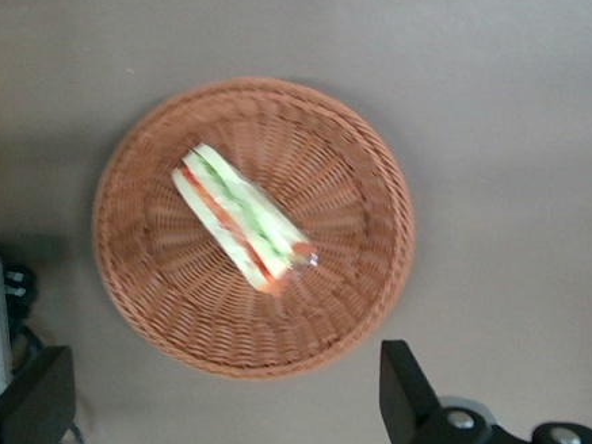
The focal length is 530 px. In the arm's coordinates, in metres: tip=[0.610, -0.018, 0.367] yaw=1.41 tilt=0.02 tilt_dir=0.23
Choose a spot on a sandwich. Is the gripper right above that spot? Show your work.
Sandwich: at (243, 214)
Going straight down, the gripper lands at: (282, 158)
Error right in the picture ≈ -0.032 m
Error up in the picture ≈ -0.034 m
Picture right, in the arm's axes = (cos(yaw), sin(yaw)) = (cos(1.41), sin(1.41)) = (0.160, 0.987)
Picture up, in the arm's axes = (-sin(yaw), cos(yaw)) = (-0.987, 0.160)
Move = error right * picture right + error up * picture up = -0.032 * (0.160, 0.987) + (-0.034) * (-0.987, 0.160) = (0.028, -0.037) m
New position = tip + move = (0.610, -0.018) + (0.028, -0.037) = (0.638, -0.055) m
Distance to move = sqrt(0.028^2 + (-0.037)^2) = 0.046 m
Lined up (within 0.02 m)? 0.046 >= 0.02, so no
